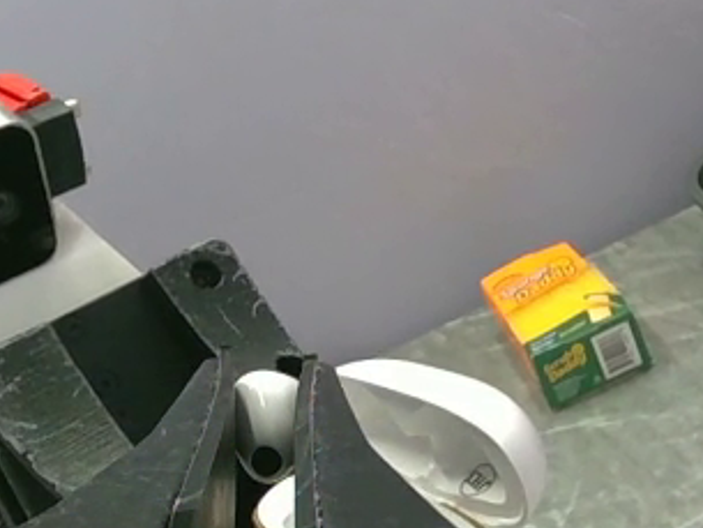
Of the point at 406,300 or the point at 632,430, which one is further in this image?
the point at 406,300

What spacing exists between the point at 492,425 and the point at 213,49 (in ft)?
1.911

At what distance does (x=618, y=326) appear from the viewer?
583 mm

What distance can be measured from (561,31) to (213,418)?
65.3 cm

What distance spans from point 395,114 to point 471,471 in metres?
0.588

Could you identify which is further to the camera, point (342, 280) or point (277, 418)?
point (342, 280)

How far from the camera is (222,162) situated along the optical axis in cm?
70.9

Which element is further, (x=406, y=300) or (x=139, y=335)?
(x=406, y=300)

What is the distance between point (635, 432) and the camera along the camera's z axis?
557 mm

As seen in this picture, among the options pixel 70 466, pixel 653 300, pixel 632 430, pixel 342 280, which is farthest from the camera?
pixel 342 280

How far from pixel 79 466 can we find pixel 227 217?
554 millimetres

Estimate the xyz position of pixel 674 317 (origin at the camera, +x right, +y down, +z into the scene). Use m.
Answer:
(0.221, 0.037, 0.634)

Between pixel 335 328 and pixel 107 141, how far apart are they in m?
0.245

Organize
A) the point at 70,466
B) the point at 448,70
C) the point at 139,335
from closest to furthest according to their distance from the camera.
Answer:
the point at 70,466 < the point at 139,335 < the point at 448,70

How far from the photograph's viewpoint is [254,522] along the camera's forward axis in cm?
16.3

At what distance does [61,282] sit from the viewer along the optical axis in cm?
22.5

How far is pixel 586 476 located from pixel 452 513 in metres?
0.419

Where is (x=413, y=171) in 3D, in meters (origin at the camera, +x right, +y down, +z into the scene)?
(0.049, -0.074, 0.735)

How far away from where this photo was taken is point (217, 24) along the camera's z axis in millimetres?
669

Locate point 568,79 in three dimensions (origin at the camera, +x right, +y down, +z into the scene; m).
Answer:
(0.170, -0.145, 0.726)

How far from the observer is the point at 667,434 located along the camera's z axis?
1.785 ft

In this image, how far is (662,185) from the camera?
0.772m

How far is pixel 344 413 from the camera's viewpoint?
119 mm
